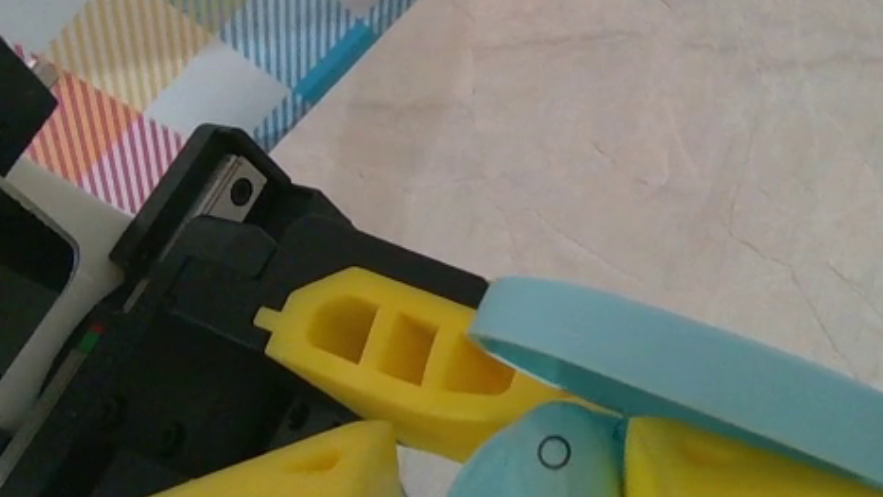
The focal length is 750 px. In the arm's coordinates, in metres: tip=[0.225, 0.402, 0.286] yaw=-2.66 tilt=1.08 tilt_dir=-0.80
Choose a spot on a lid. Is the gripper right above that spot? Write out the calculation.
Lid: pixel (734, 394)
Going straight down, the gripper lands at: (520, 462)
Gap right in the picture: about 0.031 m
Gap up in the picture: about 0.001 m
Picture right, in the arm's axes = (cos(yaw), sin(yaw)) = (cos(-2.66), sin(-2.66)) = (-0.886, -0.463)
Picture up, in the arm's axes = (-sin(yaw), cos(yaw)) = (0.463, -0.886)
Move = gap right * picture right + gap up * picture up = 0.031 * (-0.886, -0.463) + 0.001 * (0.463, -0.886) = (-0.027, -0.015) m
Goal = tip + move = (0.225, 0.402) + (-0.027, -0.015) = (0.198, 0.387) m
Distance to move = sqrt((-0.027)^2 + (-0.015)^2) = 0.031 m
Lined up (within 0.02 m)? 0.031 >= 0.02, so no
